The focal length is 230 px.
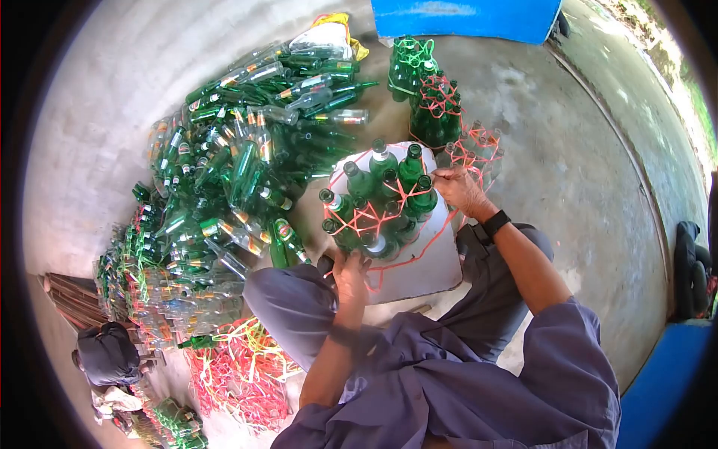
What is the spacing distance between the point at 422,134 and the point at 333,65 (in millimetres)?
649

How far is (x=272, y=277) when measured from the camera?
0.445 meters

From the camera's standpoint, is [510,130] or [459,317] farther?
[510,130]

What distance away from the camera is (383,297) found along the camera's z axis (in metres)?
0.623

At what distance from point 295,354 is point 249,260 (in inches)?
26.16

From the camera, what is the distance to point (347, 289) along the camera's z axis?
43.9cm

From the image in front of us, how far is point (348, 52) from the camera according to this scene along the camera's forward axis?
94.6 cm

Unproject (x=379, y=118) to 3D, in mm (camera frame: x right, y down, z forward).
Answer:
(23, -487, 976)

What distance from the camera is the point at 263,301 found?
1.328ft

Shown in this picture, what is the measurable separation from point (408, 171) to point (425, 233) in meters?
0.226

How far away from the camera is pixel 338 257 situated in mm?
515

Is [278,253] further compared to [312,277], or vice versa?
[278,253]

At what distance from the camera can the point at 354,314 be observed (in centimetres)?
42.6

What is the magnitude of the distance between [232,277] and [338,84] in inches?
42.22

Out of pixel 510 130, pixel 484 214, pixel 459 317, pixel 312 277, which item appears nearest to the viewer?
pixel 484 214

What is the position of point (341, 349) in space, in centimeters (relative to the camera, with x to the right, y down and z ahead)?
(-6.1, 23.4, 38.6)

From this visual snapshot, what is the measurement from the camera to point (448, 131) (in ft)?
2.473

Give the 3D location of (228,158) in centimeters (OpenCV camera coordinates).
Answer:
(-64.9, -29.6, 84.3)

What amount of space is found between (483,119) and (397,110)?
0.411 m

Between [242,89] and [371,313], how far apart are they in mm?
1196

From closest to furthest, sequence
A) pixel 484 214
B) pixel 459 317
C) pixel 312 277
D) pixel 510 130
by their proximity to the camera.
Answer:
pixel 484 214 < pixel 459 317 < pixel 312 277 < pixel 510 130

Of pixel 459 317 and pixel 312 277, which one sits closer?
pixel 459 317

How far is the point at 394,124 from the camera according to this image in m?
0.966
